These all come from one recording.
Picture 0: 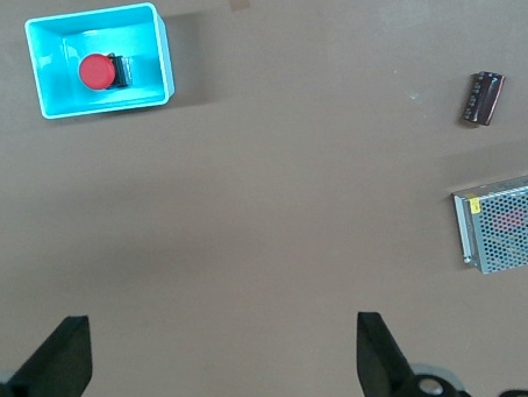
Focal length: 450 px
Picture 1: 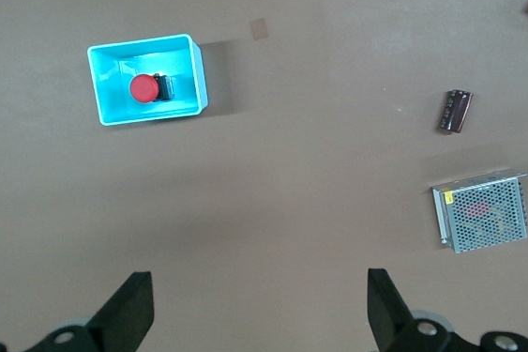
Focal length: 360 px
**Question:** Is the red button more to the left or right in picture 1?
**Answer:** left

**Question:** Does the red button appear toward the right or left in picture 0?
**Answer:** left

